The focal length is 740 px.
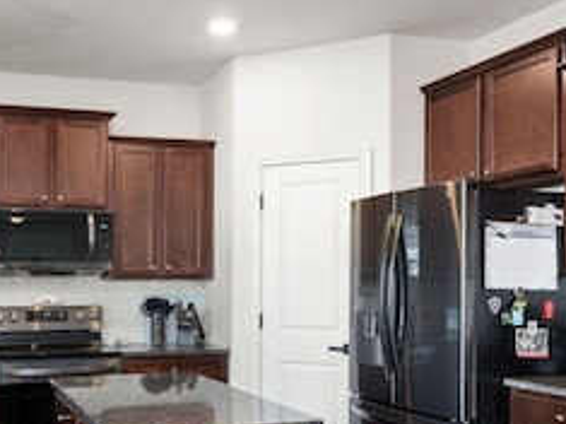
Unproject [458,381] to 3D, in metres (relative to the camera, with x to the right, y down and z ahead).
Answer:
(0.78, 0.78, 3.44)

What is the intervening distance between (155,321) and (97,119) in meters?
1.43

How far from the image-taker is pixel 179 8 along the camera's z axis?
13.5 feet

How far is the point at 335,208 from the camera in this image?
4698mm

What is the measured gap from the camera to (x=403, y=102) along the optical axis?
4.72 m

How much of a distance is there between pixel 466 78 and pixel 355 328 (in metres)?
1.49

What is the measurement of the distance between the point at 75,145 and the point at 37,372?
1.54 m

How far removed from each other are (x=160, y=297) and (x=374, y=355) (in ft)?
6.28

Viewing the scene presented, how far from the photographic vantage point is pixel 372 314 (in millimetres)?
3992

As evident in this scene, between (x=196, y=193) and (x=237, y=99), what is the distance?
71 cm

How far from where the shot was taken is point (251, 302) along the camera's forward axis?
4.77 m

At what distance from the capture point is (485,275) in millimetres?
3501

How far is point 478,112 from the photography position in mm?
4289

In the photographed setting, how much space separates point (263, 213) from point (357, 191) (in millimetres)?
607

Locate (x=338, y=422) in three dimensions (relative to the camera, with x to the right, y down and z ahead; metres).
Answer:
(0.33, 1.31, 4.53)

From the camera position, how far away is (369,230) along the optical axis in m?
4.09

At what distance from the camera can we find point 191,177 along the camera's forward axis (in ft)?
17.1

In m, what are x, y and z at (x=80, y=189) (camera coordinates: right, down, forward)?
(-1.35, -0.15, 4.82)
